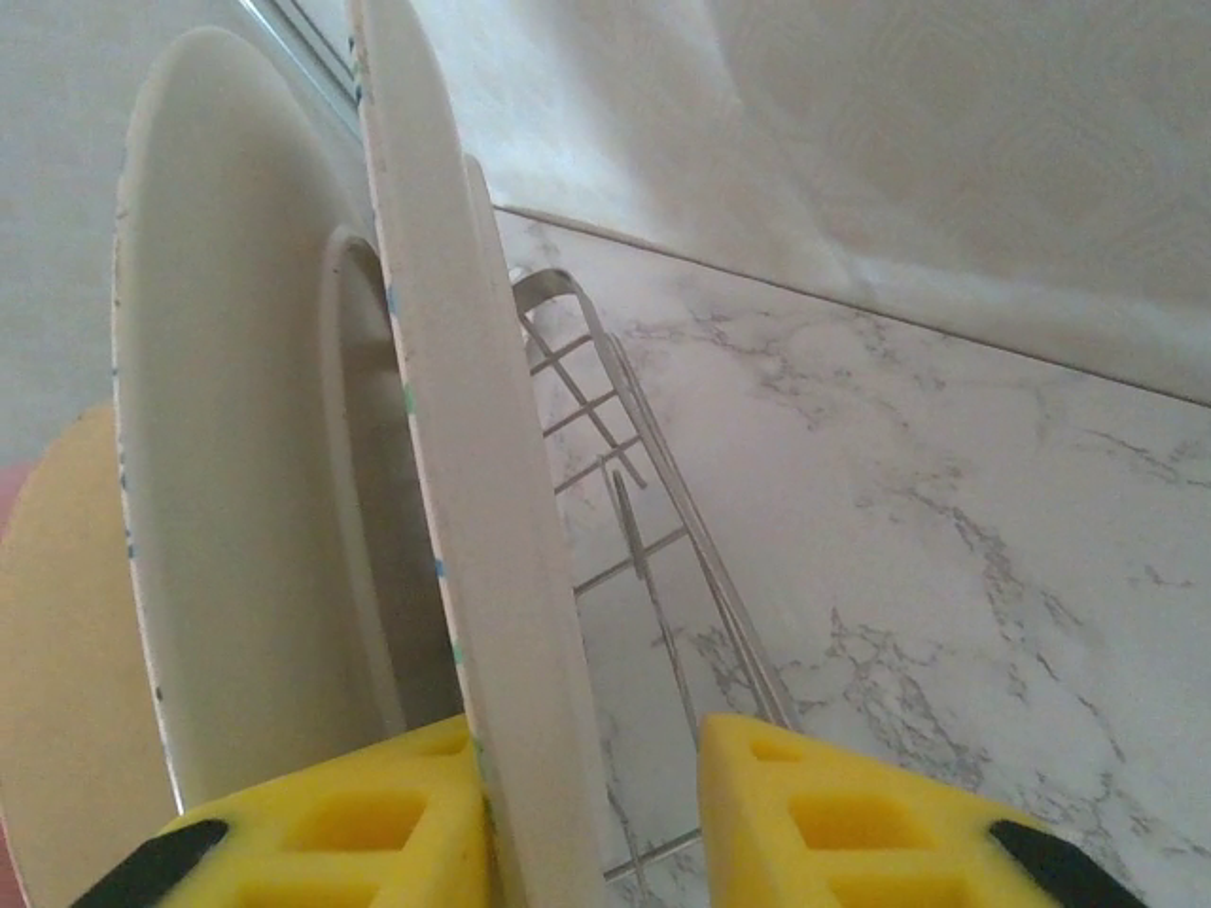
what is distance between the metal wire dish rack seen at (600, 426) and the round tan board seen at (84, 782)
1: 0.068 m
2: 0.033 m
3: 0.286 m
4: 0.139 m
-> 3
